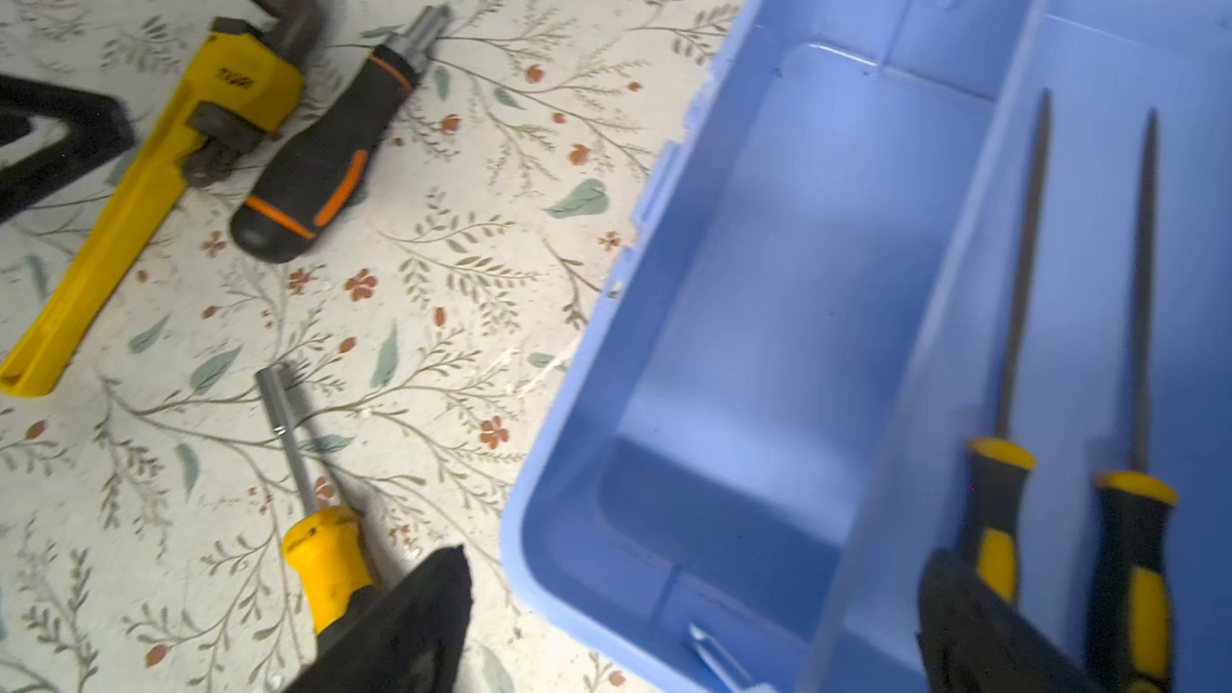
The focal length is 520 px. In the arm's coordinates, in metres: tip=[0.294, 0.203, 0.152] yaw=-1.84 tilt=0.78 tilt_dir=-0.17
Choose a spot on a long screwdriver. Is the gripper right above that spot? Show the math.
Long screwdriver: at (1132, 639)
Going straight down, the gripper lands at: (719, 508)
Error right in the image ≈ 0.105 m
Error up in the image ≈ -0.021 m
Image right, in the arm's axes = (cos(yaw), sin(yaw)) = (cos(-1.84), sin(-1.84)) = (-0.266, -0.964)
Image up, in the arm's axes = (-sin(yaw), cos(yaw)) = (0.964, -0.266)
Move = error right × image right + error up × image up = 0.105 × (-0.266, -0.964) + (-0.021) × (0.964, -0.266) = (-0.048, -0.096) m
New position = tip + move = (0.294, 0.203) + (-0.048, -0.096) = (0.246, 0.107) m
Length of the move = √((-0.048)² + (-0.096)²) = 0.107 m
Lined up (within 0.02 m)? 0.107 ≥ 0.02, so no
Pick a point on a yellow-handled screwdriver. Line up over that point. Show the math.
Yellow-handled screwdriver: at (324, 552)
Going straight down, the gripper lands at: (719, 508)
Error right in the image ≈ -0.164 m
Error up in the image ≈ -0.015 m
Image right, in the arm's axes = (cos(yaw), sin(yaw)) = (cos(-1.84), sin(-1.84)) = (-0.266, -0.964)
Image up, in the arm's axes = (-sin(yaw), cos(yaw)) = (0.964, -0.266)
Move = error right × image right + error up × image up = -0.164 × (-0.266, -0.964) + (-0.015) × (0.964, -0.266) = (0.029, 0.162) m
New position = tip + move = (0.294, 0.203) + (0.029, 0.162) = (0.323, 0.365) m
Length of the move = √(0.029² + 0.162²) = 0.165 m
Lined up before moving (within 0.02 m)? 0.165 ≥ 0.02, so no
